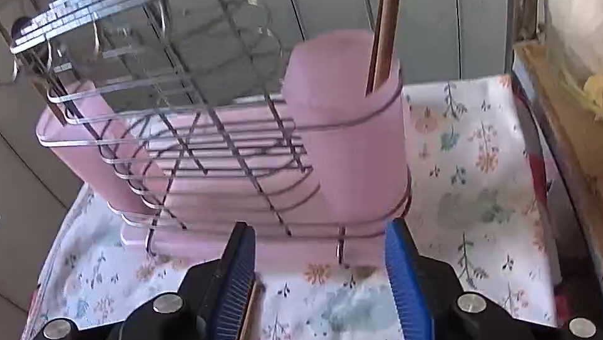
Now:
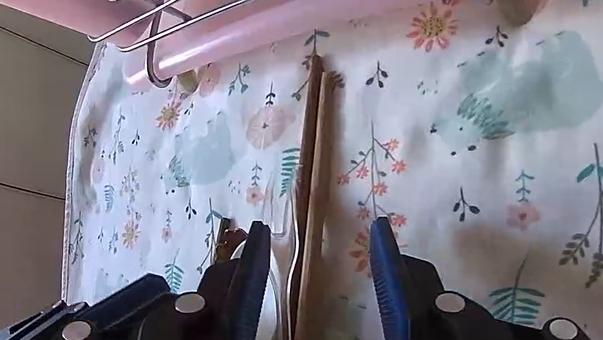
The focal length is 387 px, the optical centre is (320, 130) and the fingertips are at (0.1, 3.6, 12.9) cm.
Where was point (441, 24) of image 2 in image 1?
[322, 271]
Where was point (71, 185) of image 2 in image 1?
[45, 288]
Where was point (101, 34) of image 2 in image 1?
[121, 209]
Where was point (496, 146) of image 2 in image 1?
[336, 334]
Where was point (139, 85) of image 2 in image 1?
[132, 248]
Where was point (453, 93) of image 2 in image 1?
[321, 306]
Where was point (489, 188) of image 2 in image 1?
out of view
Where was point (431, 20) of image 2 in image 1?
[317, 268]
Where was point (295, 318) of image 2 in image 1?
out of view
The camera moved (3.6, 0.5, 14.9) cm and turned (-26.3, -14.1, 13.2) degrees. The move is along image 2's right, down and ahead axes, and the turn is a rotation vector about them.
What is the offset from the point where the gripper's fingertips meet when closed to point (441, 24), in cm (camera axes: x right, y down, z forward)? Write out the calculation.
Match in image 1: (322, 271)
Lens distortion: too large to triangulate
Depth by eye ≈ 14.8 cm
Right of the camera ≈ 5.0 cm
Down from the camera ≈ -4.3 cm
From the fingertips = (right, down, depth) - fingertips = (5.0, -4.3, 14.8) - (0.1, 3.6, 12.9) = (4.9, -7.9, 1.9) cm
Is that point where the fingertips would close? no
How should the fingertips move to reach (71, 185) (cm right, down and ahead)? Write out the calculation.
Match in image 1: (45, 288)
Lens distortion: too large to triangulate
Depth by eye ≈ 28.5 cm
Right of the camera ≈ -21.7 cm
Down from the camera ≈ 4.8 cm
From the fingertips = (right, down, depth) - fingertips = (-21.7, 4.8, 28.5) - (0.1, 3.6, 12.9) = (-21.8, 1.2, 15.6) cm
Is that point where the fingertips would close? no
